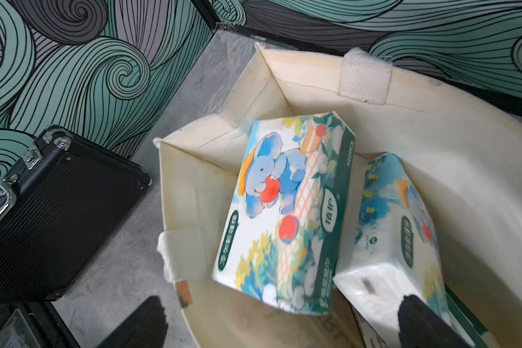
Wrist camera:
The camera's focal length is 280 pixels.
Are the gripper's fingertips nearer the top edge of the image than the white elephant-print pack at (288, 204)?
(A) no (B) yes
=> A
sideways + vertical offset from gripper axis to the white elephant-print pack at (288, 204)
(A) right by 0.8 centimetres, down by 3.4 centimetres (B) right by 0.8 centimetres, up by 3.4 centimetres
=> A
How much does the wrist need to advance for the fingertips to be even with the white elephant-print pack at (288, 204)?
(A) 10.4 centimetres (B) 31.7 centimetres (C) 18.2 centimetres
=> A
